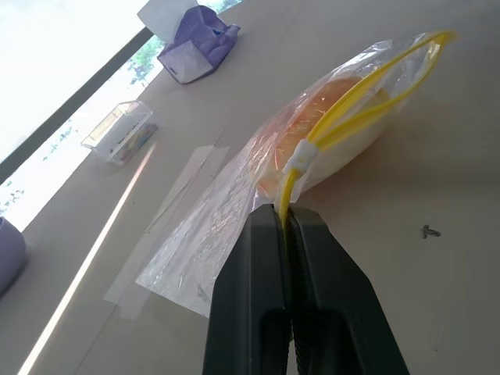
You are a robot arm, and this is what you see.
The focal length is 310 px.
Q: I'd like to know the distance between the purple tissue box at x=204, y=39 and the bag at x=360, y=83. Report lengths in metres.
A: Approximately 0.423m.
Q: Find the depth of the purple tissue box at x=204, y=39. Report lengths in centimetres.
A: The purple tissue box at x=204, y=39 sits about 47.2cm away.
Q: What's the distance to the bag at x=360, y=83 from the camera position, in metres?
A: Its depth is about 0.113m.
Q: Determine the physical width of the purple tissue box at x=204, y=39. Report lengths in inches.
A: Close to 3.2in.
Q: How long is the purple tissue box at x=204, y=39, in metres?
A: 0.123m, roughly.
